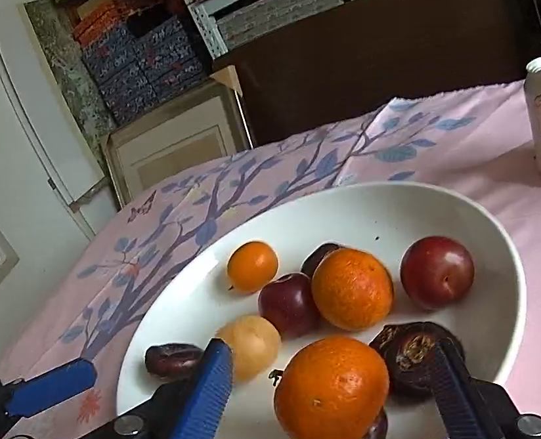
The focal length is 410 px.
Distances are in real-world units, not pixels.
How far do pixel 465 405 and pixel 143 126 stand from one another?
4.673 ft

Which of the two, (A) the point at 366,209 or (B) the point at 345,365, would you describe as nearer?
(B) the point at 345,365

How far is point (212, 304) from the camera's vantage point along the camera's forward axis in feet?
1.022

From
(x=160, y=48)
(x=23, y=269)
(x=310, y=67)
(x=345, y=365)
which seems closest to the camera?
(x=345, y=365)

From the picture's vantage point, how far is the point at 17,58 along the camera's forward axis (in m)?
1.210

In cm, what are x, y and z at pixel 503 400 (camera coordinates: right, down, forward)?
(5.1, 4.0, 7.2)

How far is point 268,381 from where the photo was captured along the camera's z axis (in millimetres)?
225

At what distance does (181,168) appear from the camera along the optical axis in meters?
1.351

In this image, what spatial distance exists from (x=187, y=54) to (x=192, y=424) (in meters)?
1.392

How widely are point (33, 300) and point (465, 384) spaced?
1.454 meters

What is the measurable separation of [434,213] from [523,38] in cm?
86.6

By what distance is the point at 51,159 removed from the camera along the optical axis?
1.348 metres

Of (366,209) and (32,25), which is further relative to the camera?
(32,25)

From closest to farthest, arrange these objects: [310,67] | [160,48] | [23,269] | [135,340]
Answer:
[135,340], [310,67], [23,269], [160,48]

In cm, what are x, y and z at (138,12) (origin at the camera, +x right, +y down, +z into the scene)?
(-54.1, -80.2, 137.7)

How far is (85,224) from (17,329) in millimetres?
487

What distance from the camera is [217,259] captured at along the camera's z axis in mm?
331

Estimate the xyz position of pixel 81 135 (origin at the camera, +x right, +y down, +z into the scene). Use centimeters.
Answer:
(-75.8, -33.6, 146.5)

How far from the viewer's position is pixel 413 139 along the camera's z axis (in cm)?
40.3

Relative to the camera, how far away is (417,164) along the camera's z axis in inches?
14.27

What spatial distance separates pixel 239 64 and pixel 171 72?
32.8cm

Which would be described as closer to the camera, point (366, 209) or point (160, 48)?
point (366, 209)

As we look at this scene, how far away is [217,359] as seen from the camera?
10.8 centimetres
